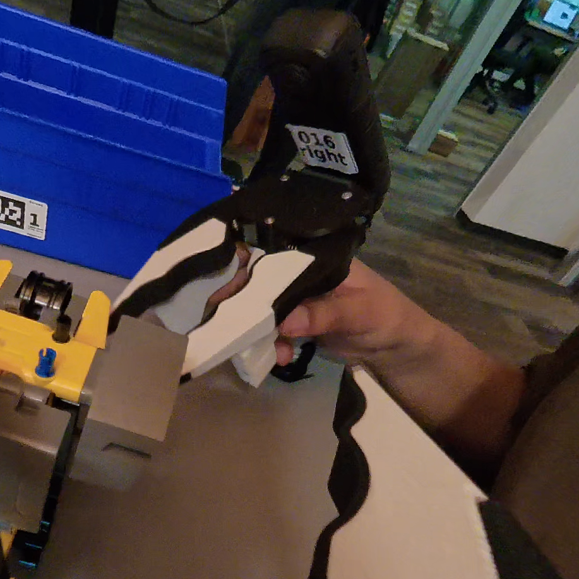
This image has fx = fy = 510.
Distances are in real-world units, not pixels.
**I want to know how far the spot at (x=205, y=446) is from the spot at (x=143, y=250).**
Approximately 16.1 cm.

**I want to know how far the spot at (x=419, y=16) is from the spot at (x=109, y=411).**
Approximately 552.5 cm.

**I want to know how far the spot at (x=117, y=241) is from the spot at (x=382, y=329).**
Approximately 19.5 cm.

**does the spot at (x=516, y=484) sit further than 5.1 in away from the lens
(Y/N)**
Y

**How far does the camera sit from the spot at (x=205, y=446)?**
Depth: 29.6 cm.

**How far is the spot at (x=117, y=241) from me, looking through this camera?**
It's roughly 37.3 cm from the lens.

